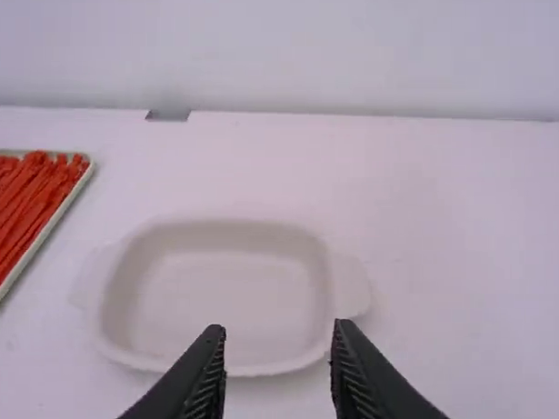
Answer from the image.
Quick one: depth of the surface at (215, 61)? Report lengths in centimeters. 50.8 centimeters.
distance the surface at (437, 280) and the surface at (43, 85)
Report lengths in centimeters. 62.9 centimeters.
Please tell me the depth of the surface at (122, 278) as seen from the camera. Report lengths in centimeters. 30.2 centimeters.
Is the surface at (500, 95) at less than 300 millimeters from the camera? No.
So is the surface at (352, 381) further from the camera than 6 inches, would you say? No.
